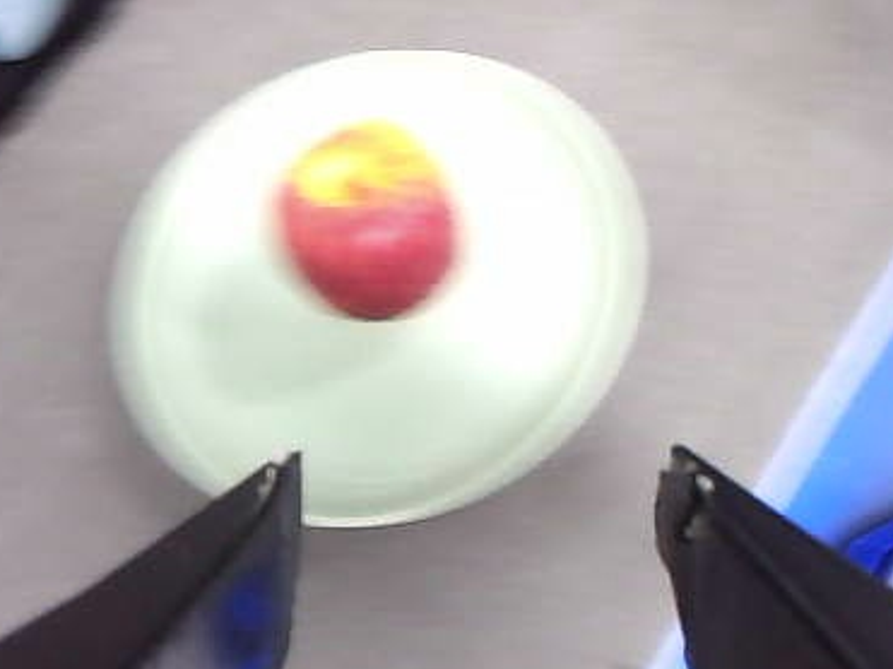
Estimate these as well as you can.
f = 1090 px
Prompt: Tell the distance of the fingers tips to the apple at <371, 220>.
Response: It measures 176 mm.

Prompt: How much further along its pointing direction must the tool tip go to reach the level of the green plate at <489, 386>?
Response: 264 mm.

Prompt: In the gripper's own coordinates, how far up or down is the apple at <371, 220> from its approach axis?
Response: In the gripper's frame, the vertical correction needed to align with the apple at <371, 220> is 22 mm down.

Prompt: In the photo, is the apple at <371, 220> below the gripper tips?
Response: No.

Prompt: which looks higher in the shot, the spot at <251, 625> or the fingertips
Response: The fingertips are higher in the shot.

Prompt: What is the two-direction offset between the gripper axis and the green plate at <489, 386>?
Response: It's 3 mm to the right and 119 mm down.

